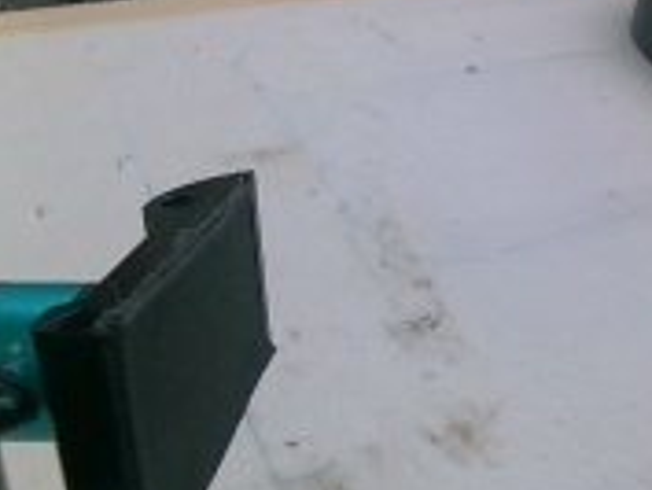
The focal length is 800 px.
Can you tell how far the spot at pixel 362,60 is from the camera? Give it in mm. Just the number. 351
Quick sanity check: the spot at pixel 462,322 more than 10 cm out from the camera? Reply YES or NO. YES
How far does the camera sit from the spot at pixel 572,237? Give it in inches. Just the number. 9.9
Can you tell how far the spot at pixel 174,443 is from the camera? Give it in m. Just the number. 0.082
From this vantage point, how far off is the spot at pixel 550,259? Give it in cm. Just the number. 24.4
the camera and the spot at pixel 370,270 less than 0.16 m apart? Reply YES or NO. NO
